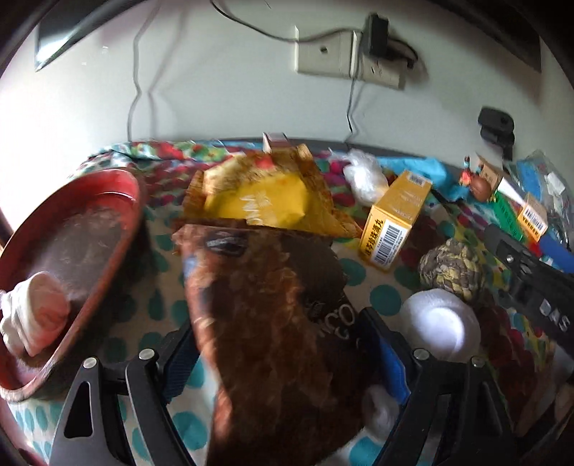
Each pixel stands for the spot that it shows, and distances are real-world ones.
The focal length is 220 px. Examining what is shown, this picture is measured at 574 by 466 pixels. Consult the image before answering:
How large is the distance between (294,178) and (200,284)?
125mm

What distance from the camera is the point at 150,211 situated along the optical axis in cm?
20.4

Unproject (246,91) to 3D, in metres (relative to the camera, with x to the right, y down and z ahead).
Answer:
(-0.059, -0.254, 0.293)

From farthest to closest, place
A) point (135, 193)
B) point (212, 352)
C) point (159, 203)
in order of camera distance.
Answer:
point (159, 203), point (135, 193), point (212, 352)

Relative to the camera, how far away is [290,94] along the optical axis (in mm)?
295

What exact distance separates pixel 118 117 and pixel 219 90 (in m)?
0.234

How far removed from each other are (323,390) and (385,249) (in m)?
0.107

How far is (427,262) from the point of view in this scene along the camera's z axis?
0.129 meters

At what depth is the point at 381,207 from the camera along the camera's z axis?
0.435 feet

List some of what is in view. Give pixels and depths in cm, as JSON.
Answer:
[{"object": "knitted ball", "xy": [452, 269], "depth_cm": 10.9}, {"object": "yellow packet", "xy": [266, 201], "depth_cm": 16.8}, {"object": "white ball", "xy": [441, 323], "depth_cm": 8.3}, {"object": "brown snack packet", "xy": [273, 315], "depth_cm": 8.2}, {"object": "red tray", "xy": [118, 222], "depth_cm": 19.8}, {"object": "yellow box", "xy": [395, 222], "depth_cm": 12.7}]

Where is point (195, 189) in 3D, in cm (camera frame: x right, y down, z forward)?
(-7.8, -5.2, 18.2)

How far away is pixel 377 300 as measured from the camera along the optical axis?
0.468 feet

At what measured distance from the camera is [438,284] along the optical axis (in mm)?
116

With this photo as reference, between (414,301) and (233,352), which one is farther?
(414,301)

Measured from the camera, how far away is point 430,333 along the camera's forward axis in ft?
0.285

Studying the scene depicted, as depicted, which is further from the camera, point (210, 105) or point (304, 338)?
point (210, 105)

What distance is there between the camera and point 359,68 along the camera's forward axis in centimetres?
24.3

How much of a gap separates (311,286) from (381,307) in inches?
2.77
